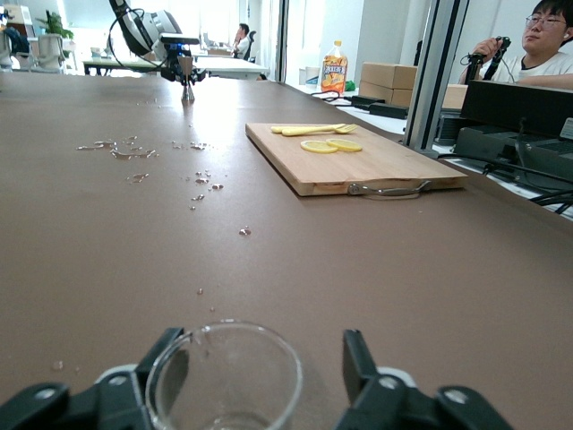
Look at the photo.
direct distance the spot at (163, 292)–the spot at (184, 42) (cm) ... 87.0
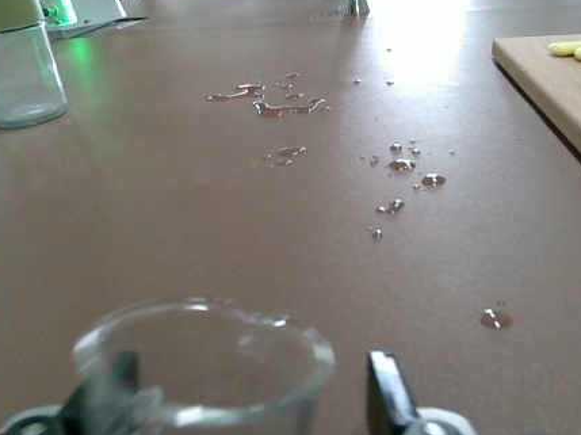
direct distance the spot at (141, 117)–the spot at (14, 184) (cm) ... 13.7
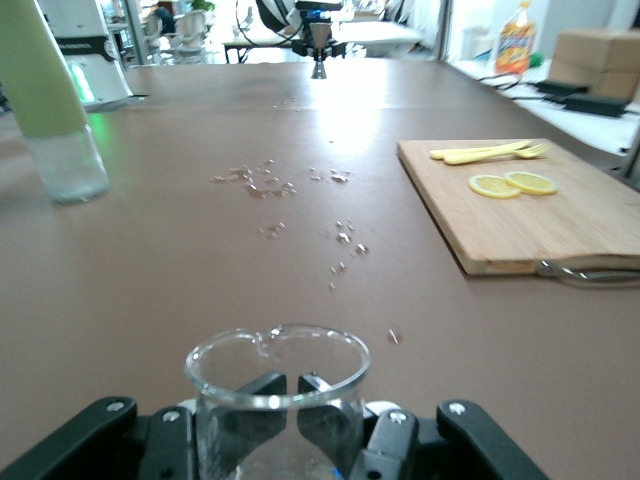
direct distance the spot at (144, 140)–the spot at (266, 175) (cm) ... 29.8
